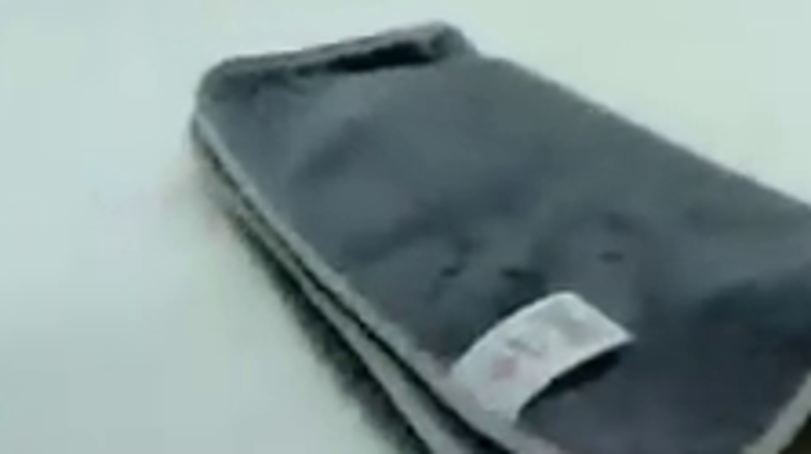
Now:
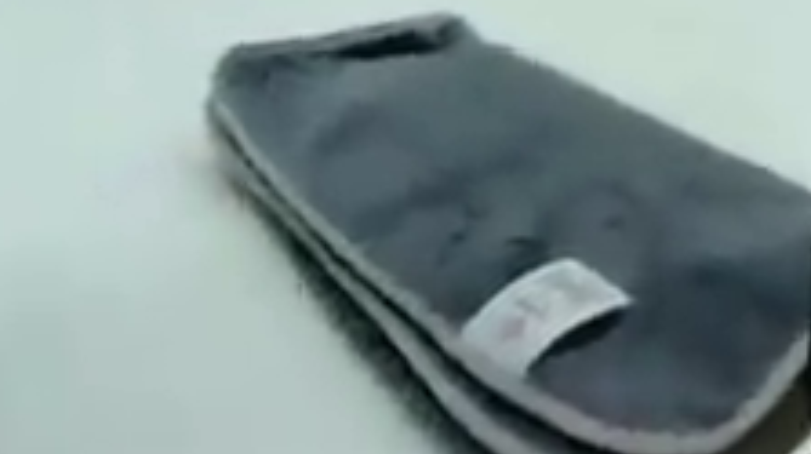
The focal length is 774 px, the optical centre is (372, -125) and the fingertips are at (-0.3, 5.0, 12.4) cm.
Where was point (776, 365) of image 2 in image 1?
[783, 409]
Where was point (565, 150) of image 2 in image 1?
[563, 174]
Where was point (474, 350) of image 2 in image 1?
[463, 391]
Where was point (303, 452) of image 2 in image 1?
out of view
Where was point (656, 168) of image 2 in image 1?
[658, 193]
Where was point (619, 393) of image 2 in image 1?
[617, 439]
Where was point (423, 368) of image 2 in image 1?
[410, 409]
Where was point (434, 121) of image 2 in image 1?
[427, 143]
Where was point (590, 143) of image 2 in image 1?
[590, 165]
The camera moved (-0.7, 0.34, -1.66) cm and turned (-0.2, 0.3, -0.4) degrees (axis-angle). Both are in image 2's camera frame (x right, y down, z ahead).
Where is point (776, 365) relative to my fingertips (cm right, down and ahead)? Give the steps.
Same point in image 1: (783, 409)
Lens distortion: too large to triangulate
Depth by eye: about 17.3 cm
Right of the camera: about 12.1 cm
Down from the camera: about 14.6 cm
From the fingertips = (right, down, depth) - fingertips = (12.1, 14.6, 17.3) - (-0.3, 5.0, 12.4) = (12.4, 9.6, 4.9) cm
Between the fingers? no
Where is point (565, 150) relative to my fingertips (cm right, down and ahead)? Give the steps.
Same point in image 1: (563, 174)
Lens distortion: too large to triangulate
Depth by eye: about 33.2 cm
Right of the camera: about 8.9 cm
Down from the camera: about 12.6 cm
From the fingertips = (right, down, depth) - fingertips = (8.9, 12.6, 33.2) - (-0.3, 5.0, 12.4) = (9.2, 7.6, 20.8) cm
Between the fingers? no
